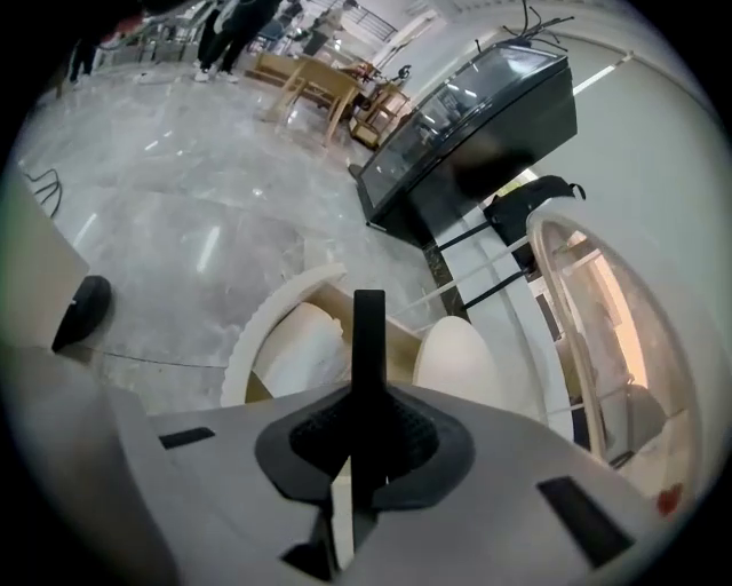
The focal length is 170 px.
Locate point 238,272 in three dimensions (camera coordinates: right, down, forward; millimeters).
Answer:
(-295, -51, 333)

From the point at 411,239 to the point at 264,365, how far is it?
93.5 centimetres

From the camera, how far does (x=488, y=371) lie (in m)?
0.425

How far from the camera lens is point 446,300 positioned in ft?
2.855

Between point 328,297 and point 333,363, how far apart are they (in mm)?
101

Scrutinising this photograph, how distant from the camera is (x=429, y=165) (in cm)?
53.9

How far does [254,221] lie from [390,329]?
46.2 cm

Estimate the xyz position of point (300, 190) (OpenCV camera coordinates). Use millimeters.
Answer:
(-276, -414, 596)

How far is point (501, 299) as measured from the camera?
64.4 cm

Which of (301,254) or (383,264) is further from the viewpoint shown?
(383,264)

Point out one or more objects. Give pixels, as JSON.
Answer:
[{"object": "drawer", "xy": [254, 325]}]

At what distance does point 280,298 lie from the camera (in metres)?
0.197

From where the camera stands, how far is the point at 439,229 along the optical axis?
2.961ft

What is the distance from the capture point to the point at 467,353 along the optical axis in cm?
38.0

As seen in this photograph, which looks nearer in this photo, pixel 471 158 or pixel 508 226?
pixel 471 158

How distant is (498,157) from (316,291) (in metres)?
0.870

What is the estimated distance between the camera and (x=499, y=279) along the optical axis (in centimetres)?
66.1

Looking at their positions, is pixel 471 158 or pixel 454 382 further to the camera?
pixel 471 158
